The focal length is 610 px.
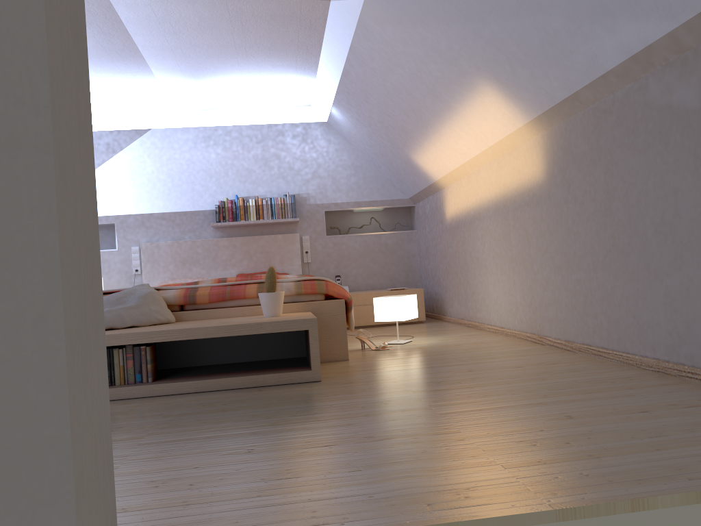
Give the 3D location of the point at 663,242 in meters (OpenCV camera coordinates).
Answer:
(1.28, -0.09, 2.48)

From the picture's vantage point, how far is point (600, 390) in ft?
7.47

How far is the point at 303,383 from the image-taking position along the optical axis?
2.88 meters

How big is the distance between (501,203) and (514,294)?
2.08ft

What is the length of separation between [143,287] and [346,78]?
2639mm

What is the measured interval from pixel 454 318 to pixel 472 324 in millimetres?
496

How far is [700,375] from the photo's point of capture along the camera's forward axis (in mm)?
2280

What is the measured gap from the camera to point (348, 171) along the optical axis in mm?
6675

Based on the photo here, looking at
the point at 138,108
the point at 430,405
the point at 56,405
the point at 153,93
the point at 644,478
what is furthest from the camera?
the point at 138,108

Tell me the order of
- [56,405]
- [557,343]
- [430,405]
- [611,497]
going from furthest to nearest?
1. [557,343]
2. [430,405]
3. [611,497]
4. [56,405]

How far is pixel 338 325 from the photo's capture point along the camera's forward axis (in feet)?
11.7

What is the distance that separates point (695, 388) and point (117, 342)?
240 centimetres

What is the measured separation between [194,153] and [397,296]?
3.20 meters

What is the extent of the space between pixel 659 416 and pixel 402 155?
4.15m

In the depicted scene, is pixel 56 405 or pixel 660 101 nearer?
pixel 56 405

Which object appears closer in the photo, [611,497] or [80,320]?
[80,320]

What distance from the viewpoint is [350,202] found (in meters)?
6.67

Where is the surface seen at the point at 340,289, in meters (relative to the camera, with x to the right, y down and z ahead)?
(-0.06, 0.16, 3.71)

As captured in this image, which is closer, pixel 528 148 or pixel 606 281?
pixel 606 281

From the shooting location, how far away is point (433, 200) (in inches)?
235

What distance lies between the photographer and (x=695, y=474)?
135cm

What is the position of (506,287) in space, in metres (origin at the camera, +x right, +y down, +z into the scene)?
(1.08, 0.17, 4.22)

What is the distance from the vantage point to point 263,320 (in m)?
3.04
